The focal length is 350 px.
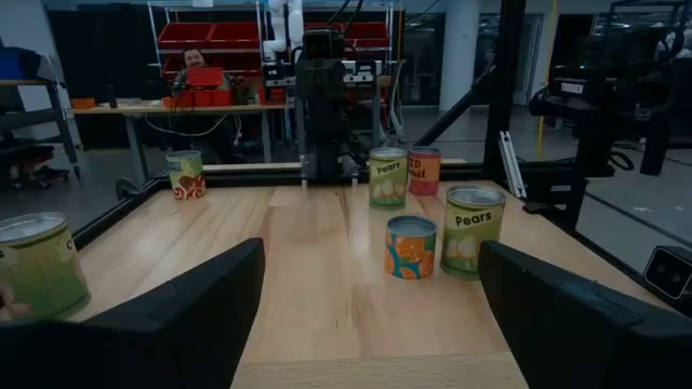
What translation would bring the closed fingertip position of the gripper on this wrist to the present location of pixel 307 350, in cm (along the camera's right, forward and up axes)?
(-4.7, 20.5, -11.9)

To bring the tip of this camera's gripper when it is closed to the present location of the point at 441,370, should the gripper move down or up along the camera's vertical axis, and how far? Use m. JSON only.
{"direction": "down", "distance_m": 0.126}

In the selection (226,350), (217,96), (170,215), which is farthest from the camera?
(217,96)

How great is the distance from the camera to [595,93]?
0.74m

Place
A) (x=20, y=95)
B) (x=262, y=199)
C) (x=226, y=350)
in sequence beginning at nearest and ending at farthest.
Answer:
(x=226, y=350)
(x=262, y=199)
(x=20, y=95)

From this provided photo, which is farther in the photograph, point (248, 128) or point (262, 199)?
point (248, 128)

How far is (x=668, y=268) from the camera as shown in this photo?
0.38 m

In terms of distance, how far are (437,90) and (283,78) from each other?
17.047 feet

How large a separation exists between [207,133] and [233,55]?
1569 millimetres

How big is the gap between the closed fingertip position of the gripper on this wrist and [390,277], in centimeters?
32.4

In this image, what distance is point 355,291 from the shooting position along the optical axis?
397mm

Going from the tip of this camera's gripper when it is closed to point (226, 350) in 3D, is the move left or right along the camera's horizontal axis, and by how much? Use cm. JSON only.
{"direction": "left", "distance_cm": 3.8}

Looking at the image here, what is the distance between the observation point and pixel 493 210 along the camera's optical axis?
393 millimetres

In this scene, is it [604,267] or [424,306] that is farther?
[604,267]

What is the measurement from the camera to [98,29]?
3901mm

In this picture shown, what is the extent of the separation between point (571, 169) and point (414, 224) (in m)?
0.59

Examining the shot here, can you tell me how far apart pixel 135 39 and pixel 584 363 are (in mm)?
5041

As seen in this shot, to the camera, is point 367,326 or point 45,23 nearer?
point 367,326

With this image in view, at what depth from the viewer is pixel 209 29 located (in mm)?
4413

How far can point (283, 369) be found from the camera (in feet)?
0.97

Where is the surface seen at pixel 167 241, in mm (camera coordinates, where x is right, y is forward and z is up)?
(-267, 512, -64)

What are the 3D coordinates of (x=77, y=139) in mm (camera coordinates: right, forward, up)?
(-3558, 4545, 760)

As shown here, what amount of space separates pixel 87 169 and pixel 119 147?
753 millimetres

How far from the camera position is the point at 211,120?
335.0 centimetres

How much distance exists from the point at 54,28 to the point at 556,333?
537.8cm

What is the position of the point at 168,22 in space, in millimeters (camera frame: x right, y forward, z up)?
(-2297, 4419, 2240)

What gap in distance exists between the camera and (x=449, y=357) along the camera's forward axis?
1.008 ft
